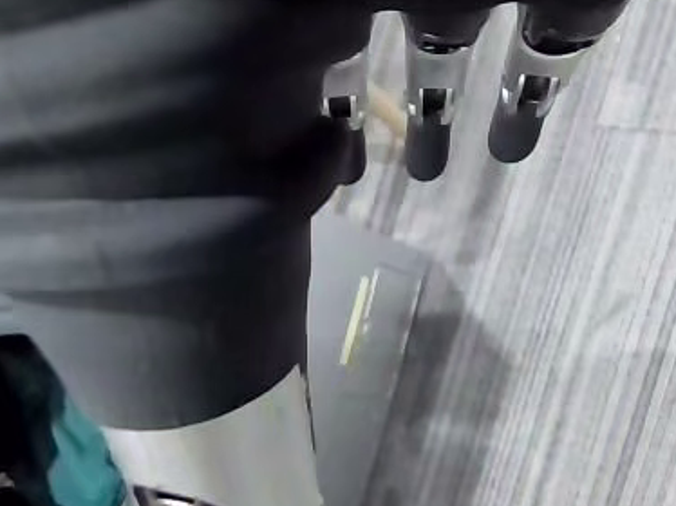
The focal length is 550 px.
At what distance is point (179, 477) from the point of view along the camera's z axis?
0.06 m

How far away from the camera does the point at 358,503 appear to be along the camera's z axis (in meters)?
0.64

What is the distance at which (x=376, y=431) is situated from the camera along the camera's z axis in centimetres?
64.1

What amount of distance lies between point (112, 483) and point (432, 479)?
0.36 meters

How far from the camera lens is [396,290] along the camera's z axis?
0.62 metres

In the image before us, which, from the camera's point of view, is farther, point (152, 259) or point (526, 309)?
point (526, 309)

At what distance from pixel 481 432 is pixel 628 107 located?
393 mm

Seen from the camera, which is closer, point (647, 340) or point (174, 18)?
point (174, 18)

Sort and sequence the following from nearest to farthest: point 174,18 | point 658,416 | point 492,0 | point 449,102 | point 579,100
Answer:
point 174,18, point 492,0, point 449,102, point 658,416, point 579,100

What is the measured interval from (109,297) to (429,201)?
680 millimetres

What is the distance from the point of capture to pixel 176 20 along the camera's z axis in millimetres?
46

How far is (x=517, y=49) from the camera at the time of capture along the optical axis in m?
0.13

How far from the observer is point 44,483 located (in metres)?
0.48

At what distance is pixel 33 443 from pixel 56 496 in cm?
5.2

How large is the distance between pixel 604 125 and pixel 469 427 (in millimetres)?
371

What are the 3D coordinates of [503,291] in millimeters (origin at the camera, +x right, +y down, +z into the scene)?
(193, 46, 631)

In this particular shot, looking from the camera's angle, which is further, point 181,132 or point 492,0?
point 492,0

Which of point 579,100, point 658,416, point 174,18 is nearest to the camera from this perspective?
point 174,18

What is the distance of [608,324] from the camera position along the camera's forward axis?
1.845 ft

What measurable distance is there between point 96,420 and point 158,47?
0.148 ft

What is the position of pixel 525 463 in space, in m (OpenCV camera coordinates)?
(0.204, 0.230, 0.579)

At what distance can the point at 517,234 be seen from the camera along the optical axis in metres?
0.64

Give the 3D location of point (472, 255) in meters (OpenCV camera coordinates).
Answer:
(0.165, 0.004, 0.663)
